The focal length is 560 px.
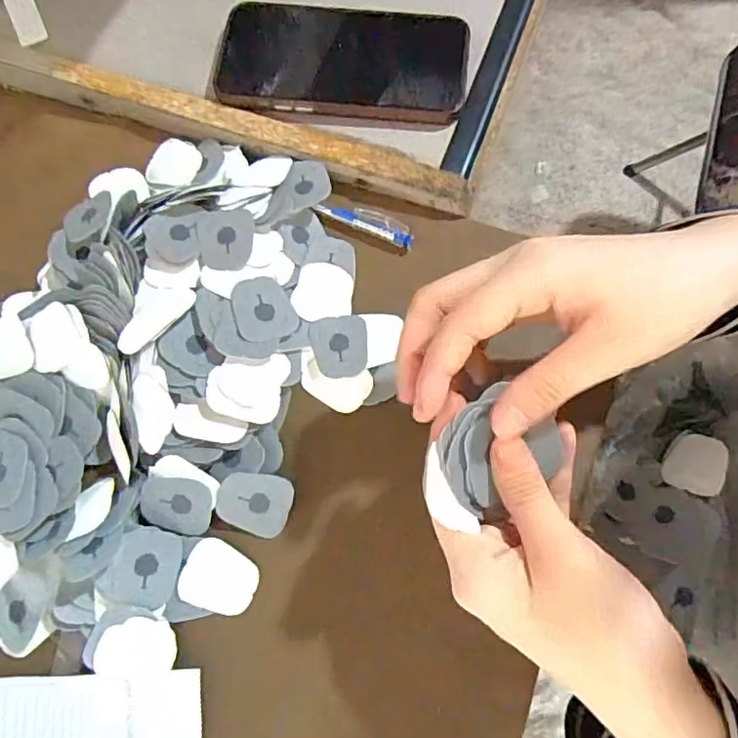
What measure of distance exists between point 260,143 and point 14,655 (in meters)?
0.325

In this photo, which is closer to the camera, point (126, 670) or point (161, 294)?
point (126, 670)

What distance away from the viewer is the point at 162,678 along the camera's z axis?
0.918ft

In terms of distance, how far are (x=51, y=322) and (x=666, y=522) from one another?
38.2 centimetres

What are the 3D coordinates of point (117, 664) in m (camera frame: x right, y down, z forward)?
(-0.127, 0.150, 0.282)

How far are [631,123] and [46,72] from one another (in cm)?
120.7

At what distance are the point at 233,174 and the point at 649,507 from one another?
0.336 m

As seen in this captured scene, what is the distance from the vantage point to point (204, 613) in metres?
0.293

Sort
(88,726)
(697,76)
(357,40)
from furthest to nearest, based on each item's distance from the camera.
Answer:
(697,76), (357,40), (88,726)

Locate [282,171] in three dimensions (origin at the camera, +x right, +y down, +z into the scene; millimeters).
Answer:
(-55, -125, 353)

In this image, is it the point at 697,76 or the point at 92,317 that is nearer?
the point at 92,317

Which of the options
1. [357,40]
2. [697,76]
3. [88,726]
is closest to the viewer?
[88,726]

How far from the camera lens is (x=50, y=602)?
286 mm

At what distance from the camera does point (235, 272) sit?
32.0 cm

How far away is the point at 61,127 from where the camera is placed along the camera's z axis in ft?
1.262

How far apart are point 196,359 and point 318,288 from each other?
0.084 meters

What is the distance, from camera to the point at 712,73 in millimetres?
1228

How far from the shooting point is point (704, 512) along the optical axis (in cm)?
33.9

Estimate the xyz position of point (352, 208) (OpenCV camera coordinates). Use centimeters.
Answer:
(-1.0, -10.2, 35.4)

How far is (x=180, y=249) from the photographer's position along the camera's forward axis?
322 mm

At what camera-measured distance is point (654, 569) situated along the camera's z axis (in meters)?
0.338

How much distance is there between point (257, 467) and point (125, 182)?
0.661 ft

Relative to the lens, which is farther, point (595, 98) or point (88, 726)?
point (595, 98)
